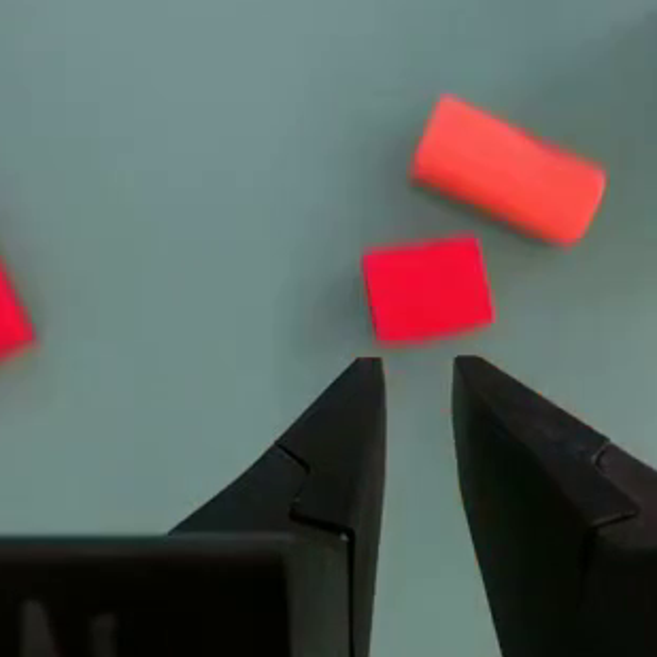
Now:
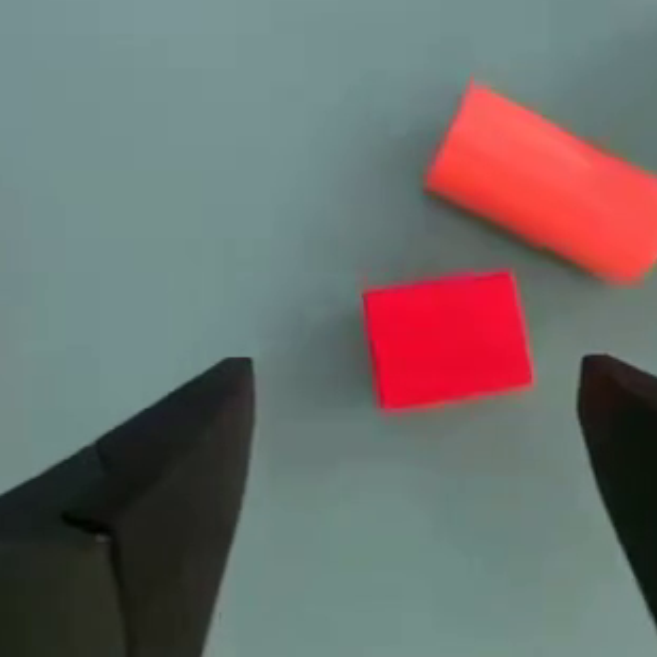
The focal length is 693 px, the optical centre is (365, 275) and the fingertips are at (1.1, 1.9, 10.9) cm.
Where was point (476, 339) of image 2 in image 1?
[449, 290]
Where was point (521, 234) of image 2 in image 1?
[484, 210]
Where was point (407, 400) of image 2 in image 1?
[396, 337]
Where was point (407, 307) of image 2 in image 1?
[396, 267]
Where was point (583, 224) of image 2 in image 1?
[529, 198]
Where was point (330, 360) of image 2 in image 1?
[339, 307]
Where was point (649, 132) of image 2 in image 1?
[589, 129]
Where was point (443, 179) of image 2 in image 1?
[422, 171]
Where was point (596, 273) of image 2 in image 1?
[542, 237]
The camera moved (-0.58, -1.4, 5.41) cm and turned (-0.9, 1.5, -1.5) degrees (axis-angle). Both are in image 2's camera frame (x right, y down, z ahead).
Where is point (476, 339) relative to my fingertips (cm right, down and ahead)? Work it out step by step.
Match in image 1: (449, 290)
Lens distortion: small
Without the rotation = (449, 290) rotated by (0.9, -1.5, 1.5) degrees = (430, 281)
Shift in y = 281 - 339 = -58 px
Pixels from centre = 281 - 275 = 6 px
Depth = (focal length * move down - pixels from centre * move ahead) / shift = (693 * (-1.4) - 6 * 5.41) / (-58) = (-970.2 - 32.46) / (-58) = -1002.66 / (-58) = 17.3 cm
Right of the camera = (x - centre x) * depth / focal length = (476 - 365) * 17.3 / 693 = 2.8 cm
Down from the camera = (y - centre y) * depth / focal length = (339 - 275) * 17.3 / 693 = 1.6 cm
From the fingertips = (right, down, depth) - fingertips = (2.8, 1.6, 17.3) - (1.1, 1.9, 10.9) = (1.7, -0.3, 6.4) cm
If I closed now, would that point be between the fingertips? no
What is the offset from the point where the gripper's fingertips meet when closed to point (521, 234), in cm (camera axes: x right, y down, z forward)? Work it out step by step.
Match in image 1: (484, 210)
Lens distortion: small
Without the rotation = (484, 210) rotated by (0.9, -1.5, 1.5) degrees = (467, 202)
Shift in x = 467 - 521 = -54 px
Pixels from centre = 467 - 365 = 102 px
Depth = (focal length * move right - pixels from centre * move ahead) / shift = (693 * (-0.58) - 102 * 5.41) / (-54) = (-401.94 - 551.82) / (-54) = -953.76 / (-54) = 17.7 cm
Right of the camera = (x - centre x) * depth / focal length = (521 - 365) * 17.7 / 693 = 4.0 cm
Down from the camera = (y - centre y) * depth / focal length = (234 - 275) * 17.7 / 693 = -1.0 cm
From the fingertips = (right, down, depth) - fingertips = (4.0, -1.0, 17.7) - (1.1, 1.9, 10.9) = (2.9, -2.9, 6.8) cm
If I closed now, would that point be between the fingertips? no
